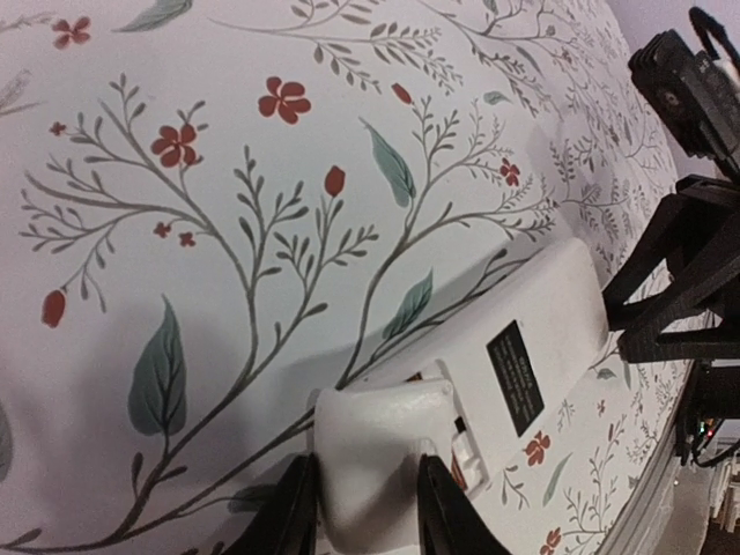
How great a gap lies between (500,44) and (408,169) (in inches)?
4.71

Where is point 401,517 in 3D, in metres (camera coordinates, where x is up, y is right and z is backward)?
(-0.066, 0.010, -0.092)

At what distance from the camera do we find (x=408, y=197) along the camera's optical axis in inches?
5.06

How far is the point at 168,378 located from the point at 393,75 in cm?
12.4

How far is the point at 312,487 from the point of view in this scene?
8.9 centimetres

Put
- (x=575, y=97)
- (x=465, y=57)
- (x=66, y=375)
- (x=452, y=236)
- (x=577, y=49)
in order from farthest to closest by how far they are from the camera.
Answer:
(x=577, y=49) → (x=575, y=97) → (x=465, y=57) → (x=452, y=236) → (x=66, y=375)

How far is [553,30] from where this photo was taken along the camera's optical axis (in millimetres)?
237

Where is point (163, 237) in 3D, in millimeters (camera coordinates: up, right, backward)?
(8, -48, -86)

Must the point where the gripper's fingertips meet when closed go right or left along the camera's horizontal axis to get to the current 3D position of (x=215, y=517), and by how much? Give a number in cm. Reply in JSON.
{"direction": "left", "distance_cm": 3.8}

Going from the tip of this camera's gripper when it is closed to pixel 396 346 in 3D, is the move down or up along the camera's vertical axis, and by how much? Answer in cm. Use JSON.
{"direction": "up", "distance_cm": 3.0}

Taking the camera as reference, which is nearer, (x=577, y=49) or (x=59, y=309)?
(x=59, y=309)

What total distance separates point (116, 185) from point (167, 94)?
2.9cm

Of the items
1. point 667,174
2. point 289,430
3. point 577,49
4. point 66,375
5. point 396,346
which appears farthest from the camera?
point 667,174

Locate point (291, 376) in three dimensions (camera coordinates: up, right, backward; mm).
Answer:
(-27, -19, -98)

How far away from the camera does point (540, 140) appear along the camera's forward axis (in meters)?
0.186

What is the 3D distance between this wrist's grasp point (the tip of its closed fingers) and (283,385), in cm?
3.2

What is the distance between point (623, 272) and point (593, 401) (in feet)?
0.245

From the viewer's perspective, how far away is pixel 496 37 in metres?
0.183

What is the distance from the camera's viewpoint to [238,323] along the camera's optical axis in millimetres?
93

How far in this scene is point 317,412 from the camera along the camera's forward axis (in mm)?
94

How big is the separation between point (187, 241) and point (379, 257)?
0.183ft

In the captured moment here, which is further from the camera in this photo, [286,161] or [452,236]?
[452,236]

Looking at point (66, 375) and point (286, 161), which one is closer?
point (66, 375)

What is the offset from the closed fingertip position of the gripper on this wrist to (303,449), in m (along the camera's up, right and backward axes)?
(0.006, -0.017, -0.004)

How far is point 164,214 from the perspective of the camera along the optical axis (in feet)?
0.283

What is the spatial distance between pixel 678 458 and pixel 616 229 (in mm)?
280

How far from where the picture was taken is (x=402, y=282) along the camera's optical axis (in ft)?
0.400
